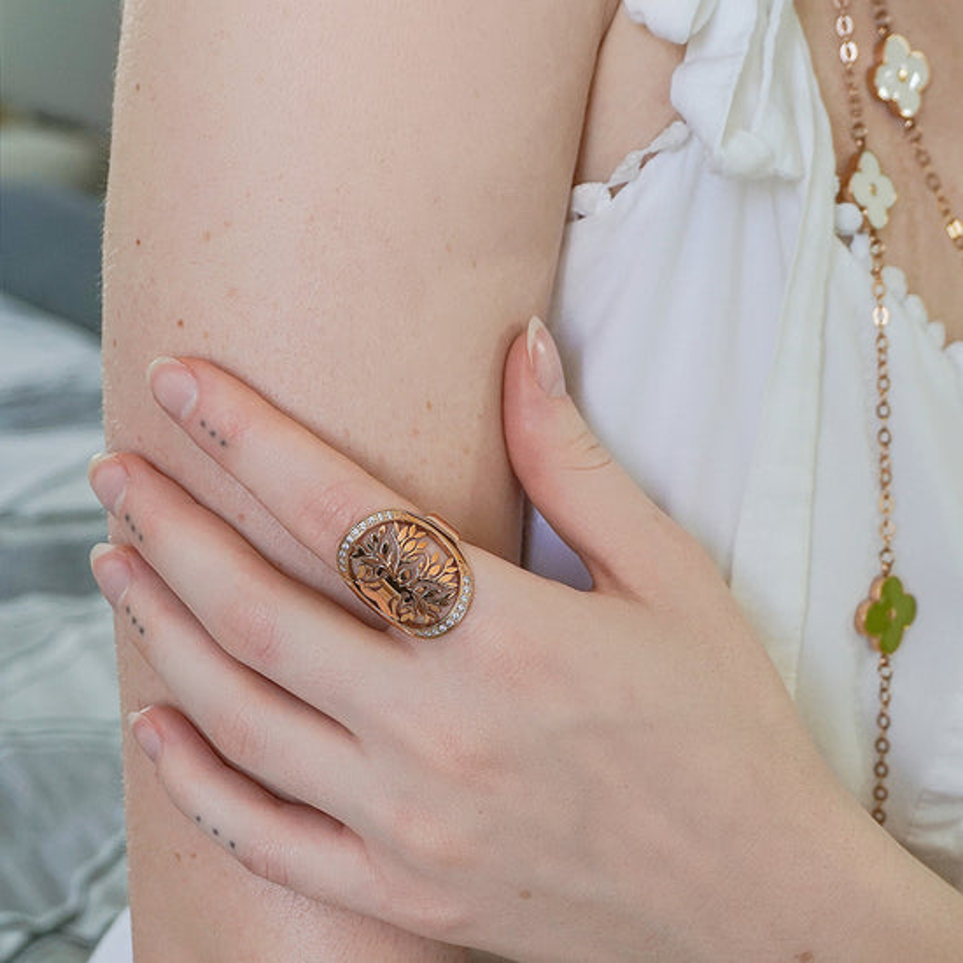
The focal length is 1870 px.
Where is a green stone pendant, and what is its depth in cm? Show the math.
Pixel: (886, 613)
Edge pixels: (881, 652), (892, 575)
Span in the image = sqrt((892 - 881)**2 + (652 - 575)**2) = 78 px
Actual span ~ 1.6 cm
Distance = focal length * actual span / span in the image = 1870 * 1.6 / 78 = 38.4 cm
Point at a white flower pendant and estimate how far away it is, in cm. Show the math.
Pixel: (900, 76)
Edge pixels: (897, 34), (906, 118)
Span in the image = sqrt((906 - 897)**2 + (118 - 34)**2) = 84 px
Actual span ~ 1.8 cm
Distance = focal length * actual span / span in the image = 1870 * 1.8 / 84 = 40.1 cm
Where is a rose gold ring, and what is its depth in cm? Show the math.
Pixel: (408, 569)
Edge pixels: (352, 526), (464, 615)
Span in the image = sqrt((464 - 352)**2 + (615 - 526)**2) = 143 px
Actual span ~ 2.3 cm
Distance = focal length * actual span / span in the image = 1870 * 2.3 / 143 = 30.1 cm
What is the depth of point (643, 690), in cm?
31.7
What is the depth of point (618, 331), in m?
0.35
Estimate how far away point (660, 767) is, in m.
0.32
